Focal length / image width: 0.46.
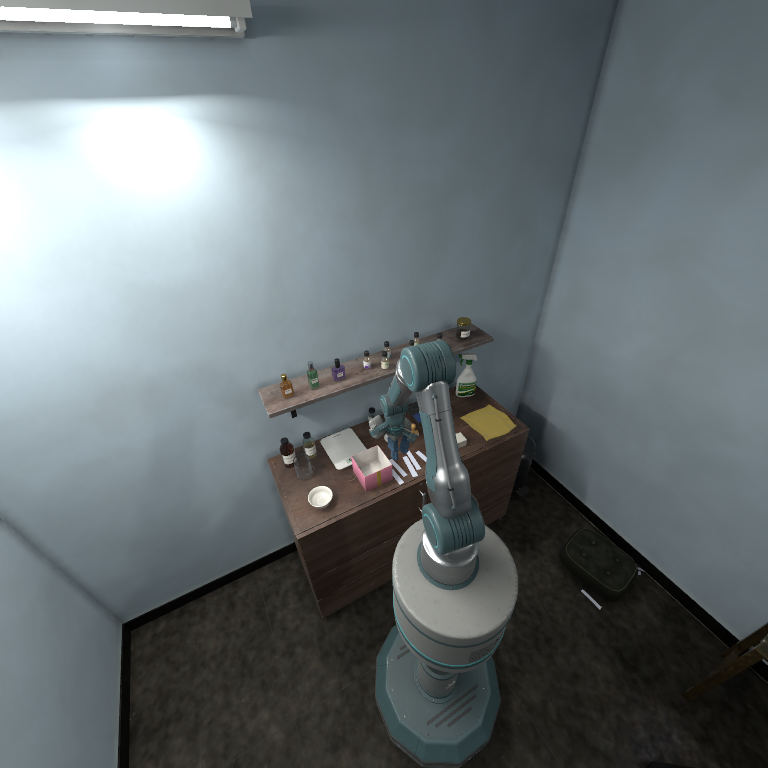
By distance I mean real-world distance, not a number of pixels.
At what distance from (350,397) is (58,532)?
126.7cm

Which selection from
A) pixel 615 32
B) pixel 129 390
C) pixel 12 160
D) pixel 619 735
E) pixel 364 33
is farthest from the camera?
pixel 619 735

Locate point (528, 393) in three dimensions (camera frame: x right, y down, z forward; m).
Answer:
(0.962, 0.063, 2.461)

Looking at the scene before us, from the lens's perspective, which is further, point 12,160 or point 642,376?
point 642,376

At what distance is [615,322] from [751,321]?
1.641 feet

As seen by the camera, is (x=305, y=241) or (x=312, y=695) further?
(x=312, y=695)

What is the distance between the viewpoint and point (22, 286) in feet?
3.30

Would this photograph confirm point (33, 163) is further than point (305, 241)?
No

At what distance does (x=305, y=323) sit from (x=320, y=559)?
3.231ft

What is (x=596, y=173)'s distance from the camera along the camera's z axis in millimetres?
1643

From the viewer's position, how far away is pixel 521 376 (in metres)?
2.41

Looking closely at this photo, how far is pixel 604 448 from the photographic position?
2.06m

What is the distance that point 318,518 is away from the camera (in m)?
1.48

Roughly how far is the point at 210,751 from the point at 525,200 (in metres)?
2.73

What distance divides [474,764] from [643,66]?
2.78m

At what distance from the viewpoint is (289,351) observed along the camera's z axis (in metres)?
1.50

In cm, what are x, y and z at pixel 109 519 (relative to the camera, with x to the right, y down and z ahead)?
(-112.4, 55.5, 151.5)

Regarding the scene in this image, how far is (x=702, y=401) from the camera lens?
1550mm

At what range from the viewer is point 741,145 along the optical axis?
1212mm

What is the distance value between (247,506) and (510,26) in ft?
7.27

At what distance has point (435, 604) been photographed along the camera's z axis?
94.5 centimetres

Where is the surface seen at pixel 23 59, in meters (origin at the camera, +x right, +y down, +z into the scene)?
(-0.788, -0.709, 0.809)

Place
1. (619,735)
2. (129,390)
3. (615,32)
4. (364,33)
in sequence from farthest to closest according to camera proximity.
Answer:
(619,735) → (615,32) → (129,390) → (364,33)
